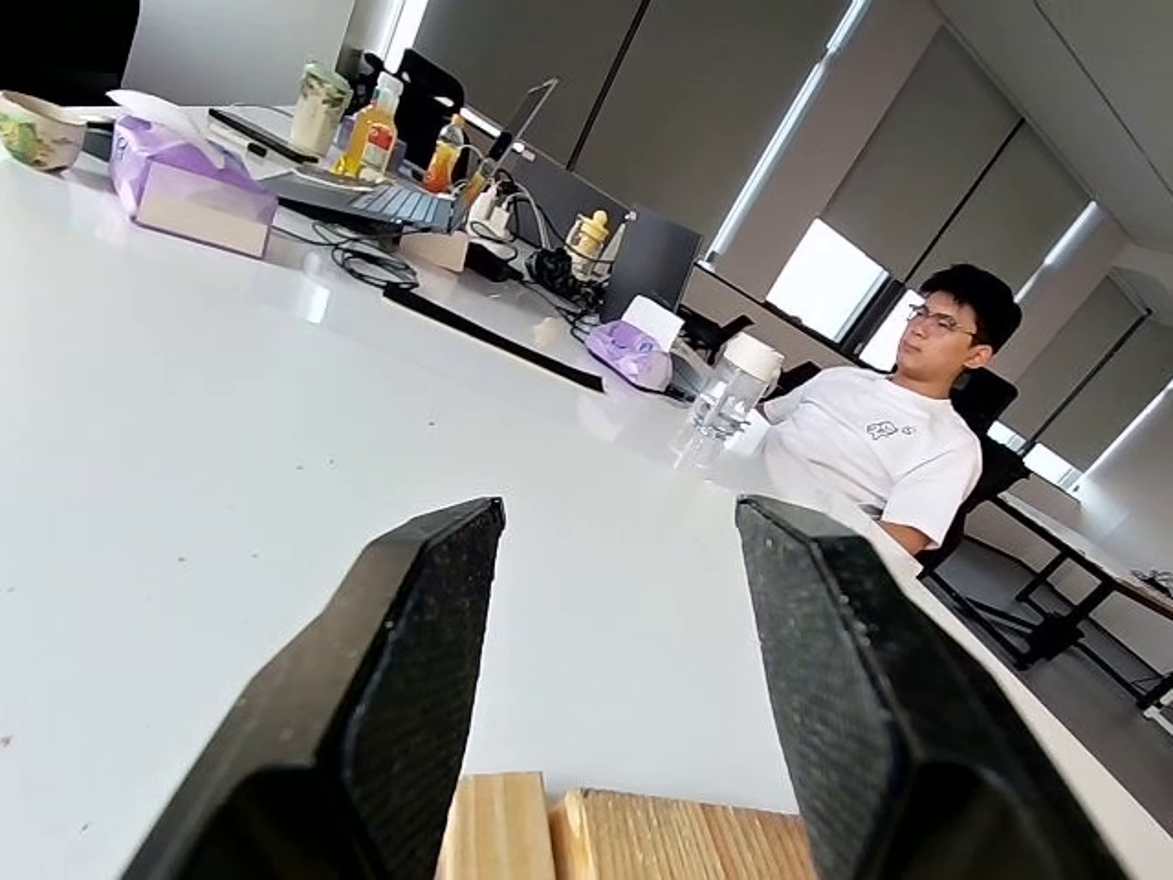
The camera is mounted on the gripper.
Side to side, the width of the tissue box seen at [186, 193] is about 8.0cm.
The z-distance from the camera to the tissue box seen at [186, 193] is 44.4cm.
